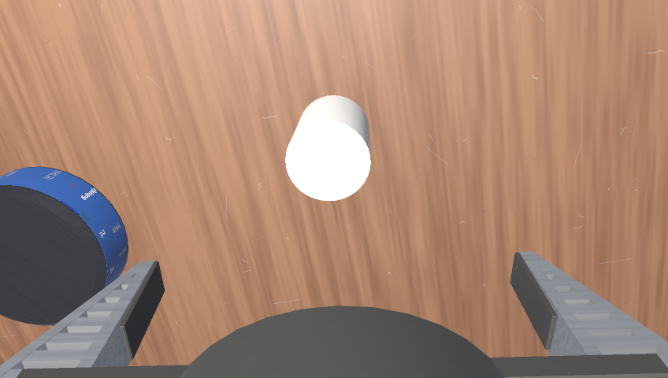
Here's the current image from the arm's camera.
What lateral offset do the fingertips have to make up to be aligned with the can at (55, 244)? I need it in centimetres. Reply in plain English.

The lateral shift required before the jaws line up with the can at (55, 244) is 14.1 cm to the left.

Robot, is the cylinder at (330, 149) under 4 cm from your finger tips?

no

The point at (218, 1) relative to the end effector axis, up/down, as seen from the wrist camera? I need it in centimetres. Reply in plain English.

In the eye-in-hand camera, the up/down gap between the gripper's aim and the point at (218, 1) is 5.9 cm up.

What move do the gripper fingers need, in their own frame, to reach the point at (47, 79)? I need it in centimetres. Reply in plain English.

For the jaws to reach the point at (47, 79), they need to travel 14.6 cm to the left, 2.1 cm up and 13.8 cm forward.

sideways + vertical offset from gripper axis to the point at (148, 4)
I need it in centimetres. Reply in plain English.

In its own frame, the gripper should go toward the point at (148, 4) by 8.8 cm to the left and 5.8 cm up.

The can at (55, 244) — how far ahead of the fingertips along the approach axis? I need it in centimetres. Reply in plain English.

Projected onto the approach axis, the distance from the fingertips to the can at (55, 244) comes to 9.8 cm.

